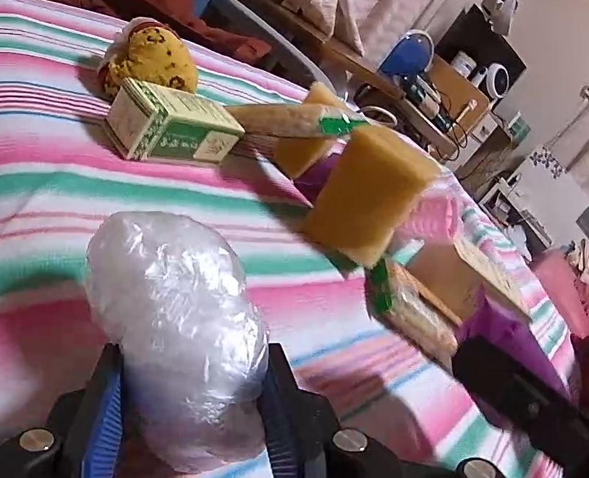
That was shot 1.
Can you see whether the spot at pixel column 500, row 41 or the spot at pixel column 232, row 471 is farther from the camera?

The spot at pixel column 500, row 41

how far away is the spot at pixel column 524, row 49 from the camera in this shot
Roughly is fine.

2547 mm

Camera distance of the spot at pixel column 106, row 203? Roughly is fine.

171 mm

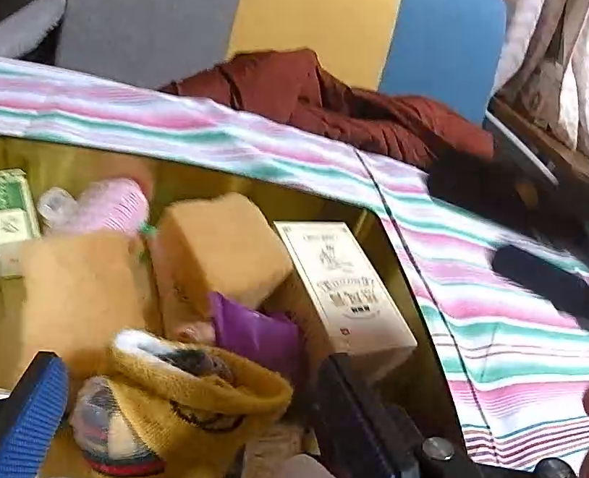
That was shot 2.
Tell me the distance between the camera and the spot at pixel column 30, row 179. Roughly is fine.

251 mm

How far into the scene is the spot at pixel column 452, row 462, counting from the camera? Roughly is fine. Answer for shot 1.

197 mm

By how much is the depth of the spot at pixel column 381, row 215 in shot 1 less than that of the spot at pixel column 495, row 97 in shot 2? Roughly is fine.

1143 mm

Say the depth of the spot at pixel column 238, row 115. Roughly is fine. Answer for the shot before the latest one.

278 mm

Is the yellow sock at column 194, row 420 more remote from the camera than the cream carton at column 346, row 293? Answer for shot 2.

Nope

